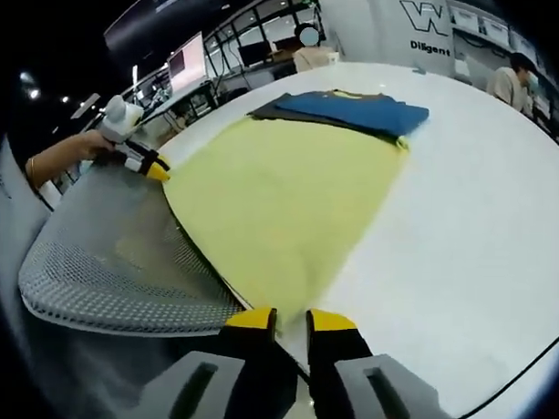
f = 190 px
quick check: the spot at [245, 106] or the spot at [269, 212] closer to cam?
A) the spot at [269, 212]
B) the spot at [245, 106]
A) the spot at [269, 212]
quick check: the spot at [292, 158] or the spot at [434, 314] closer to cam?
A) the spot at [434, 314]
B) the spot at [292, 158]
A) the spot at [434, 314]
quick check: the spot at [420, 117] or the spot at [402, 306] closer to cam?
A) the spot at [402, 306]
B) the spot at [420, 117]
A) the spot at [402, 306]
How far is it from the spot at [292, 158] over to the spot at [420, 117]?
A) 11 centimeters
B) 23 centimeters
C) 5 centimeters
B) 23 centimeters
